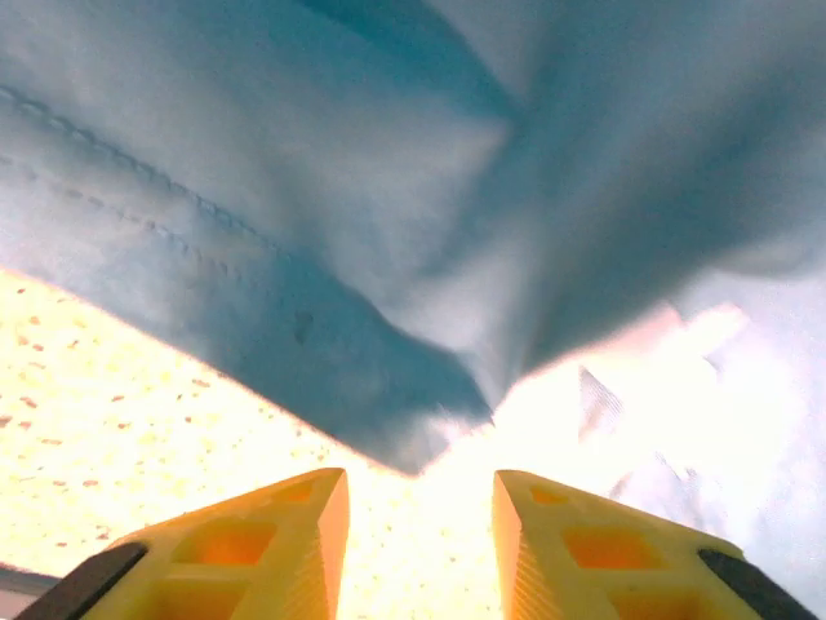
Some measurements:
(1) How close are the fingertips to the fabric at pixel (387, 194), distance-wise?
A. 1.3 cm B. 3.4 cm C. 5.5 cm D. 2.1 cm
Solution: C.
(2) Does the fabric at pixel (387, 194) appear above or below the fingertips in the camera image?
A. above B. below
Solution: A.
